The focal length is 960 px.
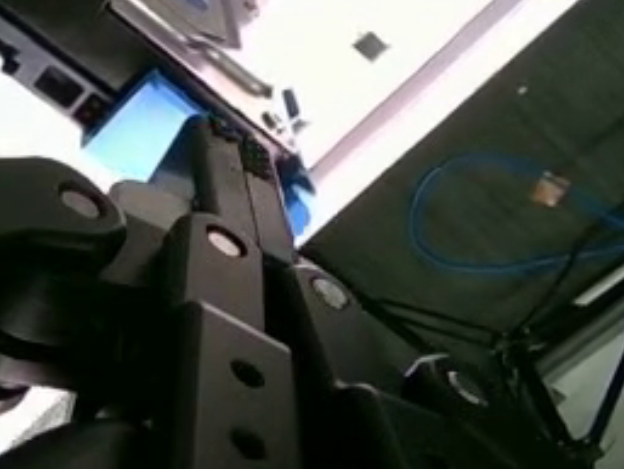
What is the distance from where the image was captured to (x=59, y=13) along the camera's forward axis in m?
0.16

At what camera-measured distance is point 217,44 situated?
18.7 cm

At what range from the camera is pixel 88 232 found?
107 millimetres

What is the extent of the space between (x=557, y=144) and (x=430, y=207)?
18.1 centimetres

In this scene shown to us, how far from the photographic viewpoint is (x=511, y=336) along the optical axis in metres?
1.44

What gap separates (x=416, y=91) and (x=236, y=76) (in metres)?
0.18

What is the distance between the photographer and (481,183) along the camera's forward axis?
135.6 centimetres

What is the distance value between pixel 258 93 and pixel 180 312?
0.308 feet

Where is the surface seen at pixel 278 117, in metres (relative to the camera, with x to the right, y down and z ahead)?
(-0.007, -0.022, 0.185)

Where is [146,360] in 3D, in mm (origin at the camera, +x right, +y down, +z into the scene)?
(-18, 14, 104)

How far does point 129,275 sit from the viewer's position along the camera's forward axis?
0.370ft

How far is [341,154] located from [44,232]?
26.6 cm

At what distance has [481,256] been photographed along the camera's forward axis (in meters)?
1.43

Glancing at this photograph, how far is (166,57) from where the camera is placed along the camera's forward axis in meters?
0.17

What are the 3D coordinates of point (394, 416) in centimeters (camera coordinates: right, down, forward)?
(0.8, 1.9, 10.1)

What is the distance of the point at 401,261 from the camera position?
1.41 m

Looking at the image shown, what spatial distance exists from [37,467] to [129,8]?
0.10 meters
